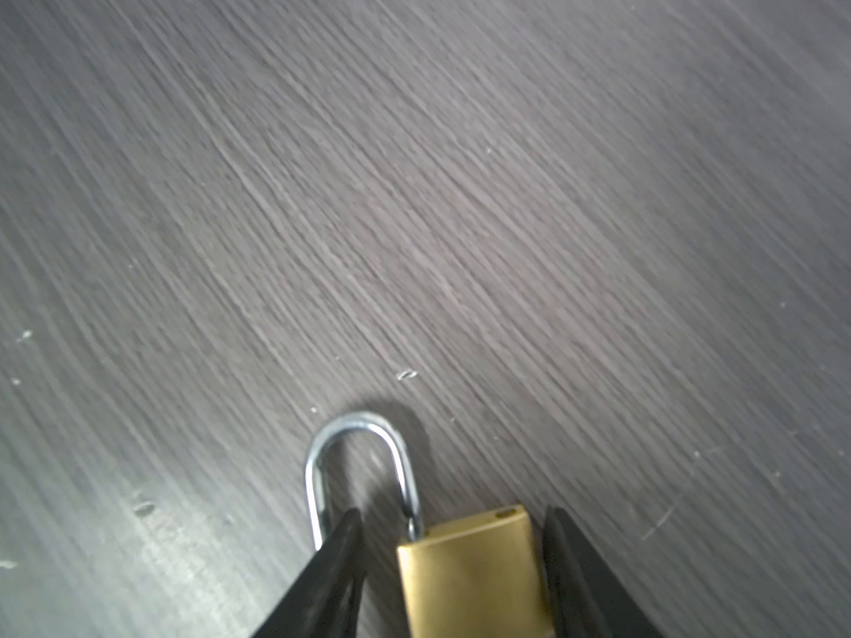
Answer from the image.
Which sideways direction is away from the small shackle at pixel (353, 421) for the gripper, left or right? right
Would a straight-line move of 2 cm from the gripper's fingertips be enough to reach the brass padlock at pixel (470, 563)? yes
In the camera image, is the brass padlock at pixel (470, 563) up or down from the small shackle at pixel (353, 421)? down
